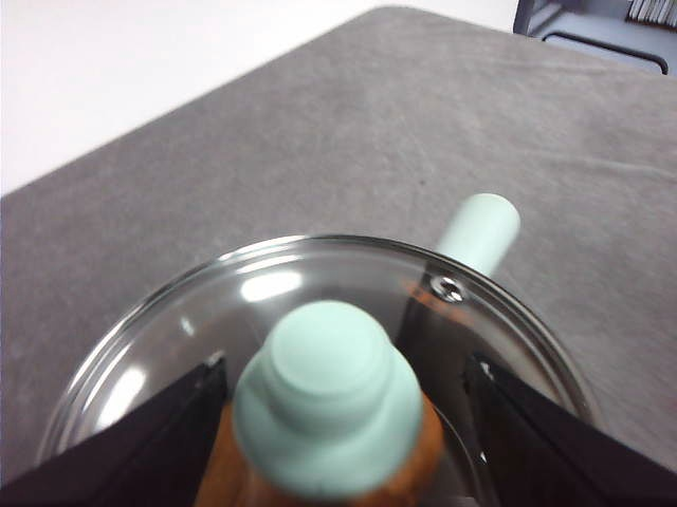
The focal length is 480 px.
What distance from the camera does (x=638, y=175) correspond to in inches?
17.95

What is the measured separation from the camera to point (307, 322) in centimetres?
11.2

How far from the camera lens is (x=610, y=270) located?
374 millimetres

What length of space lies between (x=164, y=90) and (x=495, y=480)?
20.40 inches

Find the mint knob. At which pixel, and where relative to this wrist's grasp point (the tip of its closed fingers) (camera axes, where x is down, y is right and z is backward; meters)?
[325, 396], offset (0.001, -0.006, 0.019)

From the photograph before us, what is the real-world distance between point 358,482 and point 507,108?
20.05 inches

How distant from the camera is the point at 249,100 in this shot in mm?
544

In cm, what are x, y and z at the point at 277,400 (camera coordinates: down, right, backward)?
(3.3, -1.5, -10.8)

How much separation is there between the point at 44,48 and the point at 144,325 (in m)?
0.36

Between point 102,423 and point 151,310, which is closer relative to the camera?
point 102,423

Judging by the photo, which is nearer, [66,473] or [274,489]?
[66,473]

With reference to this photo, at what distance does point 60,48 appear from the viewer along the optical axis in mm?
414

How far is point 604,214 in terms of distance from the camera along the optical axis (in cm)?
41.8

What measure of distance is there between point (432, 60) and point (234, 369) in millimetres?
546

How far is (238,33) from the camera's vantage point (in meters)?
0.56

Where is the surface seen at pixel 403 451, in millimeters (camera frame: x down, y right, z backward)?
(49, 14, -118)

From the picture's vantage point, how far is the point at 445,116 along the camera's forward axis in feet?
1.72

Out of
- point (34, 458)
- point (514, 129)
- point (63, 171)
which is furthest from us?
point (514, 129)
